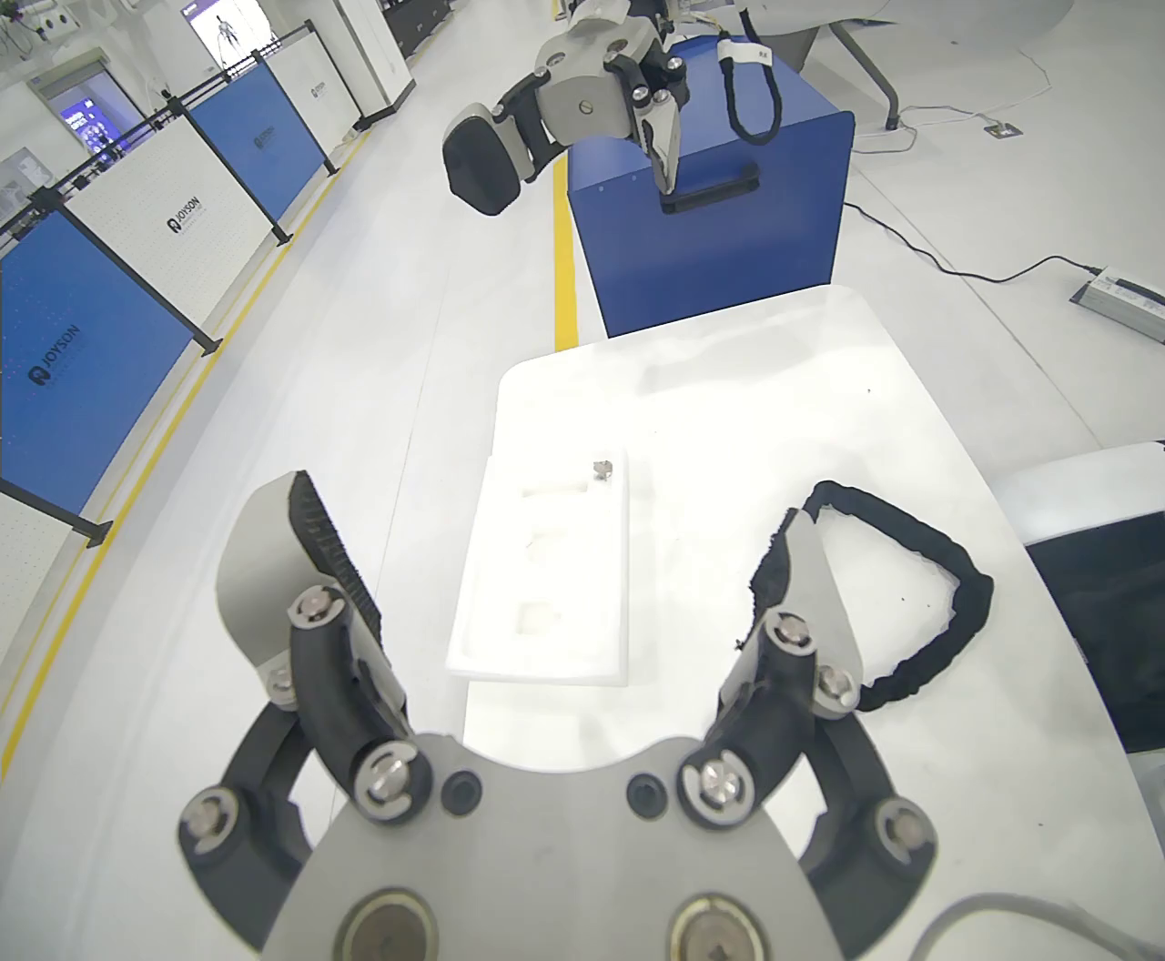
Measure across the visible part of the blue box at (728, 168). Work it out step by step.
Actual size ≈ 41.0 cm
Opposite edges: (571, 208), (853, 137)
Size in pixels = √((853 - 571)² + (208 - 137)²) = 291 px
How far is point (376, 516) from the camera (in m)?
1.557
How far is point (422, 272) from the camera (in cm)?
245.4
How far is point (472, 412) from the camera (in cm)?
168.3
